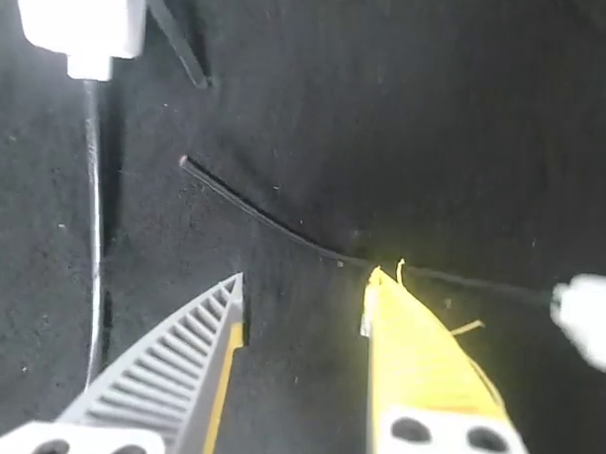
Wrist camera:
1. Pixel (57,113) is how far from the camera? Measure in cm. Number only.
14.1
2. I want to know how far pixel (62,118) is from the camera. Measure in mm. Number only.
142
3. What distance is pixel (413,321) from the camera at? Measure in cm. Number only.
10.6
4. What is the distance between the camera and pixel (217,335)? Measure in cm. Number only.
10.1
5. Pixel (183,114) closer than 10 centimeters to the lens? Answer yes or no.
no
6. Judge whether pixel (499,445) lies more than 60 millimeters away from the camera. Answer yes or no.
yes
